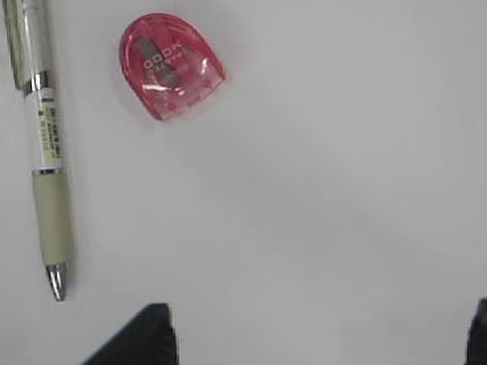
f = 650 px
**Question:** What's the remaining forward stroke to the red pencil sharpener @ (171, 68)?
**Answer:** 17 cm from the fingertips.

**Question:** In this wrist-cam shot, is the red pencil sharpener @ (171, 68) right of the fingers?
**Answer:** No

